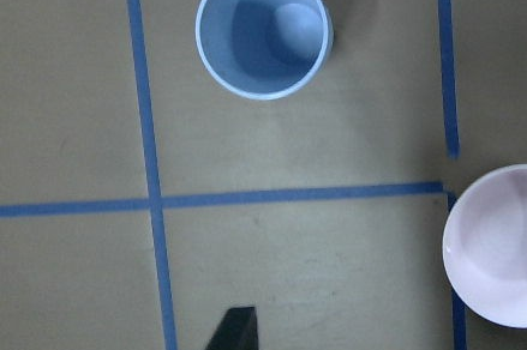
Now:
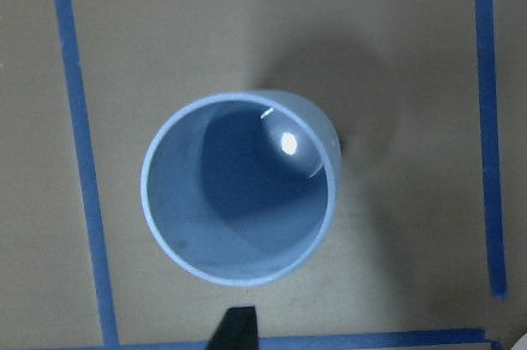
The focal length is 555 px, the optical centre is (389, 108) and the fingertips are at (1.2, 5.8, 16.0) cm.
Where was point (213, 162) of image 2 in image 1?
[239, 39]
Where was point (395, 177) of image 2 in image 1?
[374, 62]
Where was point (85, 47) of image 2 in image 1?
out of view
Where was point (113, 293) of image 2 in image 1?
[157, 154]
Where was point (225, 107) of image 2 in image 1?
out of view
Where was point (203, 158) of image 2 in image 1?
[233, 31]
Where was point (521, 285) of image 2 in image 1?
[470, 147]
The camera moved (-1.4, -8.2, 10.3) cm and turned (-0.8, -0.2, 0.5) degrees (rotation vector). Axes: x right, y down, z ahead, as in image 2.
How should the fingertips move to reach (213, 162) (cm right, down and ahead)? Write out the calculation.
In image 1: (239, 39)
Lens distortion: small
Corrected for the turn = (239, 39) rotated by (0.8, 0.2, -0.5) degrees = (240, 32)
Shift in y = 32 - 162 = -130 px
Pixels from centre = 32 - 108 = -76 px
Depth = (focal length * move down - pixels from centre * move ahead) / shift = (555 * (-8.2) - (-76) * 10.3) / (-130) = (-4551 - (-782.8)) / (-130) = -3768.2 / (-130) = 29.0 cm
Right of the camera = (x - centre x) * depth / focal length = (213 - 389) * 29.0 / 555 = -9.2 cm
Down from the camera = (y - centre y) * depth / focal length = (162 - 108) * 29.0 / 555 = 2.8 cm
Offset = (right, down, depth) - fingertips = (-9.2, 2.8, 29.0) - (1.2, 5.8, 16.0) = (-10.4, -3.0, 13.0) cm
Between the fingers? no
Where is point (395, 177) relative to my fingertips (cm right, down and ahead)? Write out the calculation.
In image 1: (374, 62)
Lens distortion: small
Corrected for the turn = (374, 62) rotated by (0.8, 0.2, -0.5) degrees = (375, 54)
Shift in y = 54 - 177 = -123 px
Pixels from centre = 54 - 108 = -54 px
Depth = (focal length * move down - pixels from centre * move ahead) / shift = (555 * (-8.2) - (-54) * 10.3) / (-123) = (-4551 - (-556.2)) / (-123) = -3994.8 / (-123) = 32.5 cm
Right of the camera = (x - centre x) * depth / focal length = (395 - 389) * 32.5 / 555 = 0.4 cm
Down from the camera = (y - centre y) * depth / focal length = (177 - 108) * 32.5 / 555 = 4.0 cm
Offset = (right, down, depth) - fingertips = (0.4, 4.0, 32.5) - (1.2, 5.8, 16.0) = (-0.8, -1.8, 16.5) cm
Between the fingers? no
